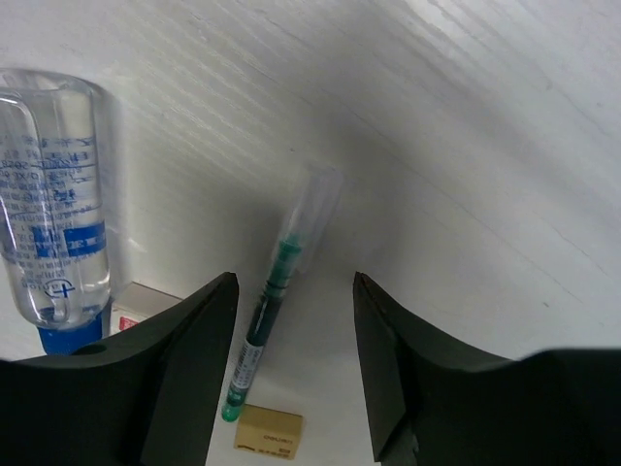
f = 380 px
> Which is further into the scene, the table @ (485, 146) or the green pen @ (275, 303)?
the green pen
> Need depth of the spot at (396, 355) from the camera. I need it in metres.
approx. 0.076 m
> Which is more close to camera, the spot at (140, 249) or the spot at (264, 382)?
the spot at (140, 249)
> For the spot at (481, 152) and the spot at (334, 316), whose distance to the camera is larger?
the spot at (334, 316)
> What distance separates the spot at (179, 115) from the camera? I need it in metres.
approx. 0.124 m
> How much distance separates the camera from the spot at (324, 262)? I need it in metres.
approx. 0.147 m
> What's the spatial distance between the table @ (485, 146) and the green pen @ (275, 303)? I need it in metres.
approx. 0.096 m
